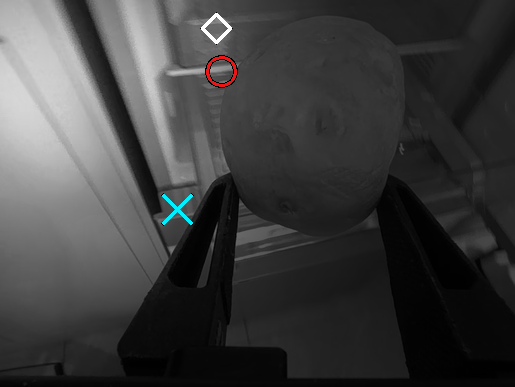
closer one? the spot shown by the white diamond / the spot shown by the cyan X Between the spot shown by the cyan X and the spot shown by the white diamond, the nearer to the camera turns out to be the spot shown by the white diamond.
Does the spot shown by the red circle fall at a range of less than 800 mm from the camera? Yep
